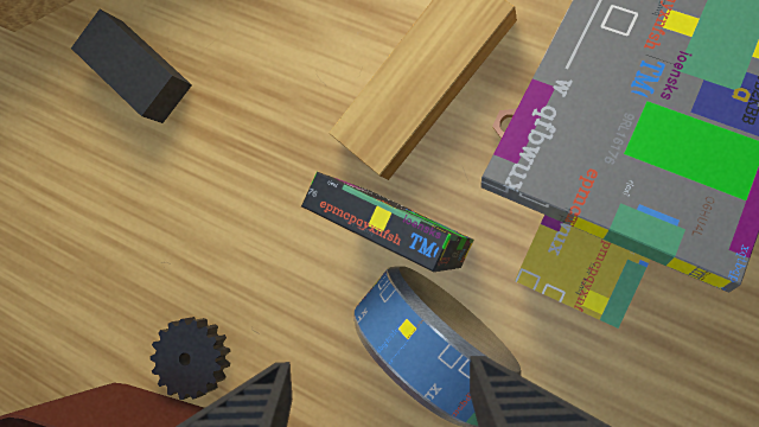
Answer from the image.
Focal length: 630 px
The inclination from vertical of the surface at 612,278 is 90°.
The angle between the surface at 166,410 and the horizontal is 90°.
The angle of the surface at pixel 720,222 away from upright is 69°.
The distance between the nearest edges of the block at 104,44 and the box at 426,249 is 5.5 in.
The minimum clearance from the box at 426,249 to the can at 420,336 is 0.4 in.
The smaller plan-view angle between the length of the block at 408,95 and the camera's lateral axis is 50°.
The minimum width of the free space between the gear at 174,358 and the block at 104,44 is 5.0 in.
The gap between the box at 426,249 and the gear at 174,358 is 4.4 in.
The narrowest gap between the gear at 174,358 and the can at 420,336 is 4.0 in.
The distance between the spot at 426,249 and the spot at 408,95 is 4.4 in.
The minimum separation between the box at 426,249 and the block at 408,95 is 0.4 in.
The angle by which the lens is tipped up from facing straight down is 15°.
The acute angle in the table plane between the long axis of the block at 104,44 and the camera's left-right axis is 41°.
